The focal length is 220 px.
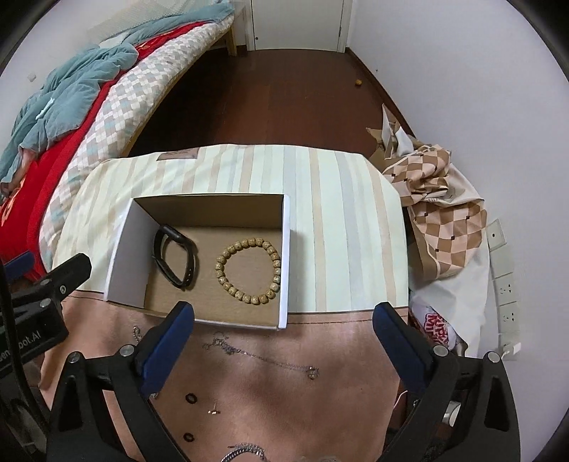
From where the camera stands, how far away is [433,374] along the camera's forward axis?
53 millimetres

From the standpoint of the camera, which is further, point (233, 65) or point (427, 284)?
point (233, 65)

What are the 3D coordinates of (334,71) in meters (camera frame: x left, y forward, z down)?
(-0.389, 1.261, -1.292)

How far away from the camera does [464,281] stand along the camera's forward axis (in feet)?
1.572

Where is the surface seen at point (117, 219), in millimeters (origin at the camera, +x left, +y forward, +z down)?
(254, 265, -34)

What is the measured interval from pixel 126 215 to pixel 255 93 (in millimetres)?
1260

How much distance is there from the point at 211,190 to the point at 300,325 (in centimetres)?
20.9

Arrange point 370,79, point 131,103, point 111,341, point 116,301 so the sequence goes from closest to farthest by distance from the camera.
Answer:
point 116,301
point 111,341
point 131,103
point 370,79

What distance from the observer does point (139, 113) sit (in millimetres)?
429

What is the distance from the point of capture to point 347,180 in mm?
282

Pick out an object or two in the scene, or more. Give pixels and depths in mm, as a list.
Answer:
- stud (214, 411): 180 mm

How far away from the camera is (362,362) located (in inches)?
8.01

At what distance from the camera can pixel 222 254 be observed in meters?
0.243

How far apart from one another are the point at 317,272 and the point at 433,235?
48.4cm

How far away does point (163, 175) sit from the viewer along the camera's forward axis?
11.59 inches

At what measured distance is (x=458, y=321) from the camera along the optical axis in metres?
0.423

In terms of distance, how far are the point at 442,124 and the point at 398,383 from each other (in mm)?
958

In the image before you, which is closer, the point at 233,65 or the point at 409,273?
the point at 409,273
